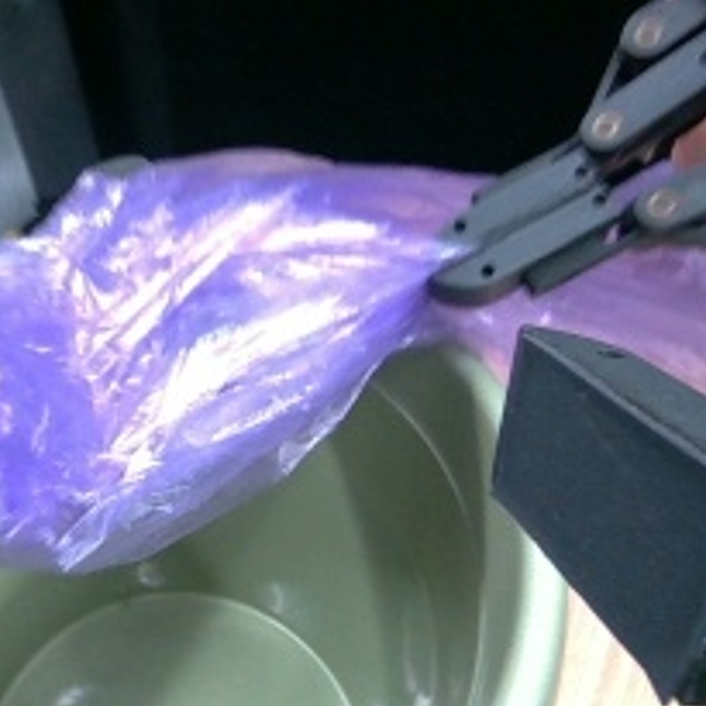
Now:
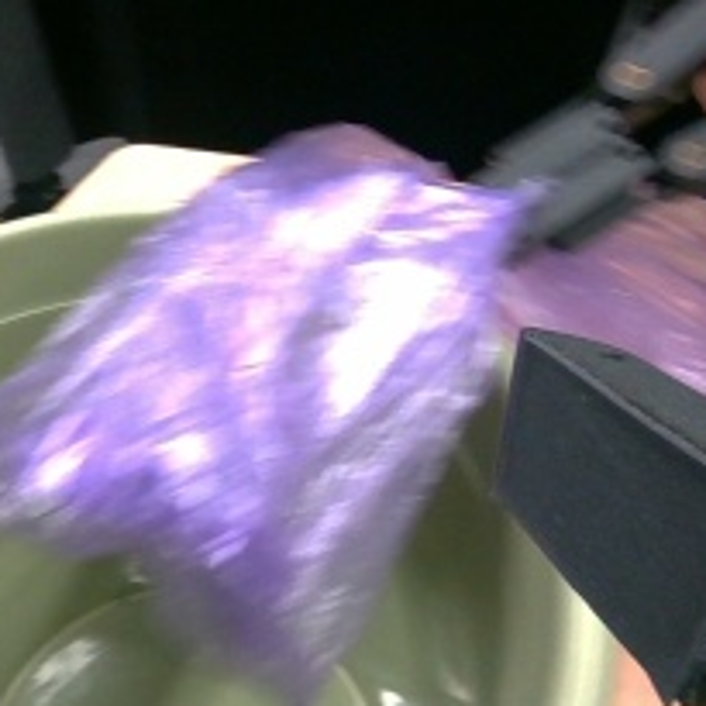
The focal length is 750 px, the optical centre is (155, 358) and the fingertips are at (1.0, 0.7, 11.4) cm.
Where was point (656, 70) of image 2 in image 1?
[623, 125]
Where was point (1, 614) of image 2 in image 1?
[9, 610]
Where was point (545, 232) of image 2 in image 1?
[515, 269]
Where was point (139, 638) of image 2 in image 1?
[138, 638]
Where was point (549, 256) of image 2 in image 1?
[518, 291]
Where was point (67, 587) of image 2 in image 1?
[68, 588]
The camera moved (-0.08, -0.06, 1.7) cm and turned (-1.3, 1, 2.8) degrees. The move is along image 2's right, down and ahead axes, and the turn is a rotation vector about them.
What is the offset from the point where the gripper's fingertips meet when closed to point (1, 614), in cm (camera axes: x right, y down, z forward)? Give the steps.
Same point in image 1: (9, 610)
Lens distortion: small
Corrected for the turn = (9, 610) rotated by (1.3, -1, -2.8) degrees = (9, 599)
Parallax in y = 599 - 614 = -15 px
Pixels from centre = 599 - 358 = 241 px
Depth = (focal length * move down - pixels from centre * move ahead) / parallax = (750 * (-0.06) - 241 * 1.7) / (-15) = (-45 - 409.7) / (-15) = -454.7 / (-15) = 30.3 cm
Right of the camera = (x - centre x) * depth / focal length = (1 - 155) * 30.3 / 750 = -6.2 cm
Down from the camera = (y - centre y) * depth / focal length = (614 - 358) * 30.3 / 750 = 10.3 cm
From the fingertips = (right, down, depth) - fingertips = (-6.2, 10.3, 30.3) - (1.0, 0.7, 11.4) = (-7.2, 9.6, 18.9) cm
Is that point where the fingertips would close? no
